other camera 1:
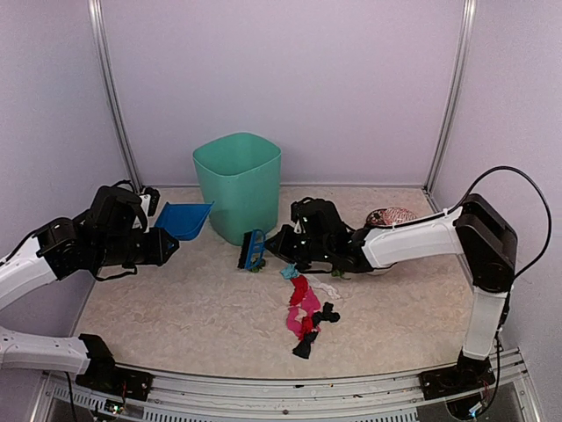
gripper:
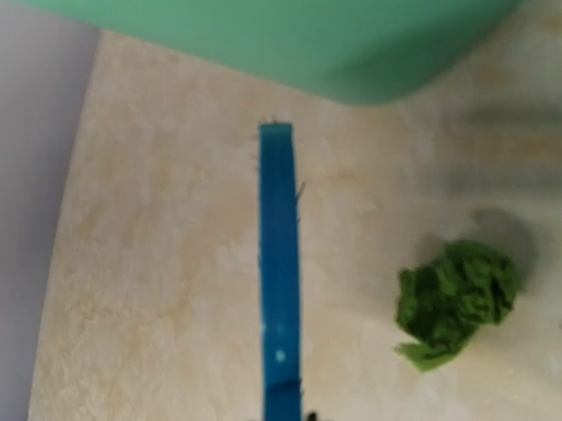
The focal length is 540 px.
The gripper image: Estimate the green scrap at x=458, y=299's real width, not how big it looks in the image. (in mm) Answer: approximately 32 mm
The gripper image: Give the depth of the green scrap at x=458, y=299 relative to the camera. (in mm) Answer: approximately 181 mm
